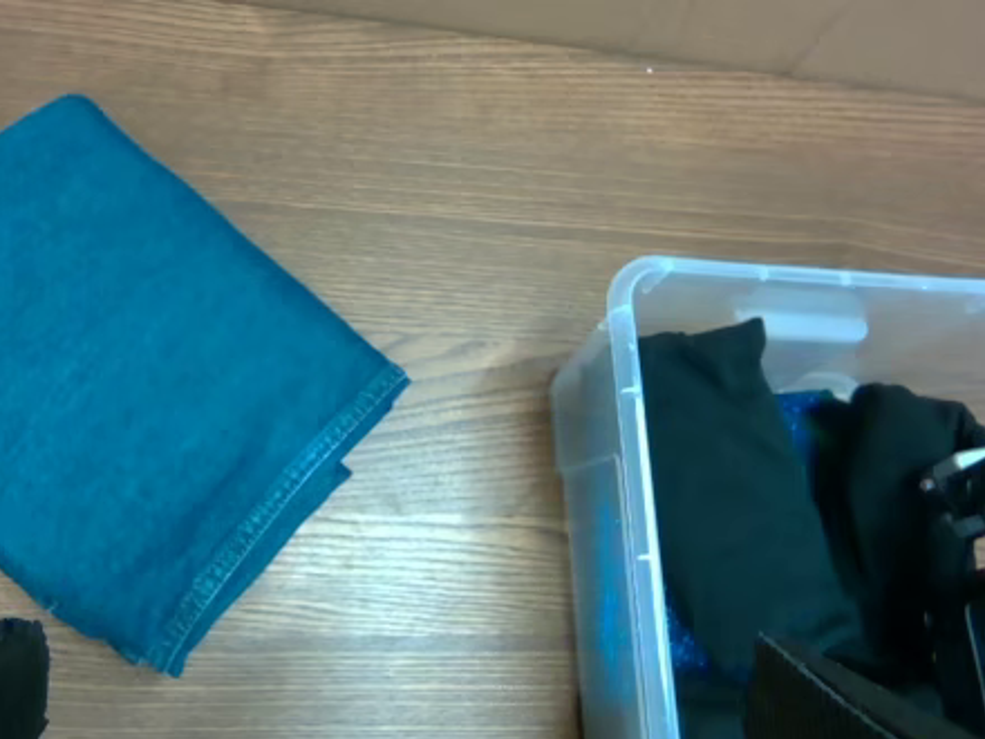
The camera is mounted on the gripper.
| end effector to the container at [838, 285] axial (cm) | 31.5 |
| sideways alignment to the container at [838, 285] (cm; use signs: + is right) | 24.4 |
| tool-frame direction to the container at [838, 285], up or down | down |
